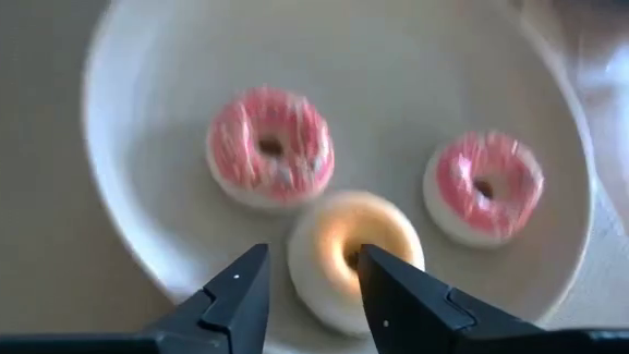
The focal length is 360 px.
> Along the approach axis, how far is the pink mini donut located at (269, 137) ahead of the jaws?
Options: 2.7 centimetres | 1.2 centimetres | 4.1 centimetres | 1.8 centimetres
4.1 centimetres
> how should u move the fingers to reach the orange mini donut located at (353, 221) (side, height, depth)
right: 1.5 centimetres, then up: 0.2 centimetres, then forward: 2.2 centimetres
> How far would the fingers have to move in a straight line to touch the plate located at (416, 71)?
Options: 23.6 centimetres | 45.2 centimetres | 6.5 centimetres | 12.4 centimetres
12.4 centimetres
